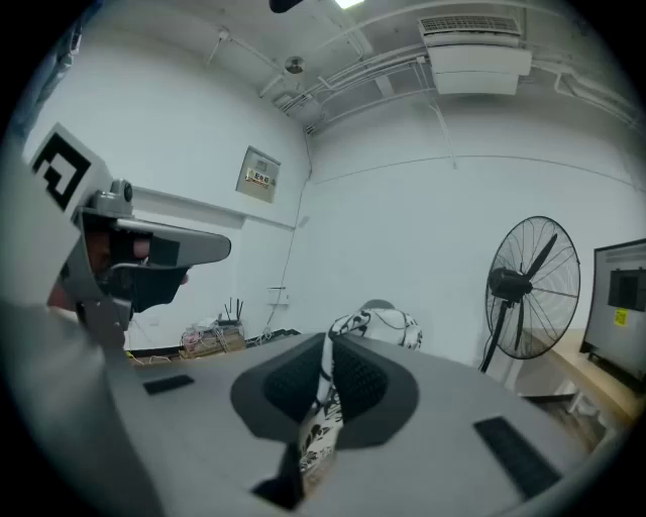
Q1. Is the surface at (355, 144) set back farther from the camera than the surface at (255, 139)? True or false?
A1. True

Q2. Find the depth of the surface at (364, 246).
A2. Relative to the camera, the surface at (364, 246) sits at a depth of 1.5 m.

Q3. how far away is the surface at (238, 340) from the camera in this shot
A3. The surface at (238, 340) is at a depth of 1.3 m.

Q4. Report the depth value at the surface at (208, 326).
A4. By my estimate, the surface at (208, 326) is 1.1 m from the camera.

